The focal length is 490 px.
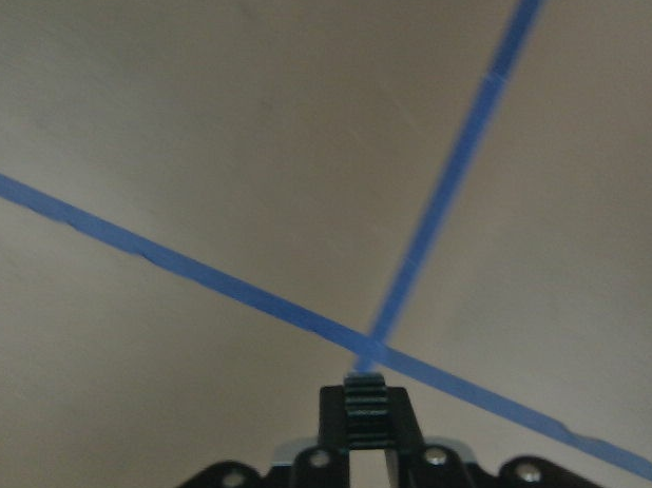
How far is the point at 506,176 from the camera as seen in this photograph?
22.5cm

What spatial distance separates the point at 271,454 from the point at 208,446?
3.3 cm

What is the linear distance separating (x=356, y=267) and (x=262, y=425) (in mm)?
95

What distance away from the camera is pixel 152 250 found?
0.756 ft

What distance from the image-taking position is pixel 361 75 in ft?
0.706

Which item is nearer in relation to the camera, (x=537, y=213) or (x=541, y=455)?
(x=537, y=213)

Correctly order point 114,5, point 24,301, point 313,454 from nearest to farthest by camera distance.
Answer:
point 313,454 → point 114,5 → point 24,301

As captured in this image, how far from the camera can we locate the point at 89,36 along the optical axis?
0.211 metres

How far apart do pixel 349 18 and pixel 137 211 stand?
5.04 inches

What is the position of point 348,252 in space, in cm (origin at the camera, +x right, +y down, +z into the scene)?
(1.1, 0.4, 23.2)

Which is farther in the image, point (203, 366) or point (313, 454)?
point (203, 366)

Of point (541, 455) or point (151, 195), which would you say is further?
point (541, 455)

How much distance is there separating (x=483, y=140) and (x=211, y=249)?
0.135 meters

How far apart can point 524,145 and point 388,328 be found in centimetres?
10.6

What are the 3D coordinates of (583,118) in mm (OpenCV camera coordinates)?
(116, -57, 220)

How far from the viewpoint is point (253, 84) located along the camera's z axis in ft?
0.708

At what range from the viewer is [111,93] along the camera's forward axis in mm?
216

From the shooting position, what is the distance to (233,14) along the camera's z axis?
21.0 centimetres

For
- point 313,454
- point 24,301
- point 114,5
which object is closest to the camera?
point 313,454

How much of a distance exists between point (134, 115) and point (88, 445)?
0.549ft

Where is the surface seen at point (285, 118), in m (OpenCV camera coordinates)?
(-0.018, -0.056, 0.219)

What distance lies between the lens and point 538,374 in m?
0.245

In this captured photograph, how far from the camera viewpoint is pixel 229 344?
0.240m
